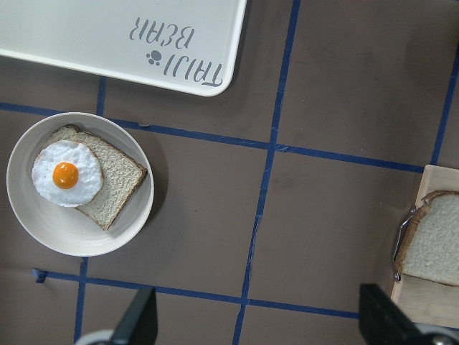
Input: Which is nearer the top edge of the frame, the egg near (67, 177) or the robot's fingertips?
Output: the egg near (67, 177)
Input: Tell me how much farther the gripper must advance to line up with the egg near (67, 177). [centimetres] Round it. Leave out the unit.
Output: 28
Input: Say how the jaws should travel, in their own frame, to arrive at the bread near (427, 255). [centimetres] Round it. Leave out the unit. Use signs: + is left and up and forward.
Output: (-27, -10, 31)
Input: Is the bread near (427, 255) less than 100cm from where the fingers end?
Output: yes
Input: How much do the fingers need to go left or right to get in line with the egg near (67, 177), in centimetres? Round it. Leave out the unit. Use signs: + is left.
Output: 23
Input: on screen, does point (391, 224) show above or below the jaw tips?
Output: above
